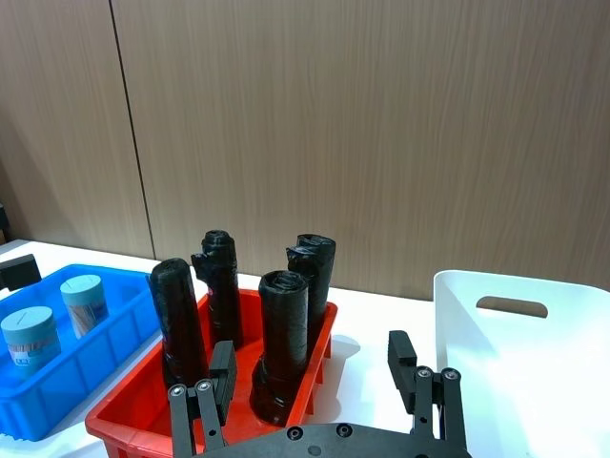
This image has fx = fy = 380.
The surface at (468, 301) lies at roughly 46.5 centimetres from the camera.
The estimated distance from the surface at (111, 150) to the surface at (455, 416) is 73.8 centimetres.
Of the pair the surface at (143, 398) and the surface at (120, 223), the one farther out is the surface at (120, 223).
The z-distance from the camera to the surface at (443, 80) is 49.6 centimetres.
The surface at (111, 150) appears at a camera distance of 70.2 centimetres.
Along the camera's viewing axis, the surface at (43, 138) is 74.2 centimetres out.
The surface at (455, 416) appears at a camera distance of 12.6 centimetres.
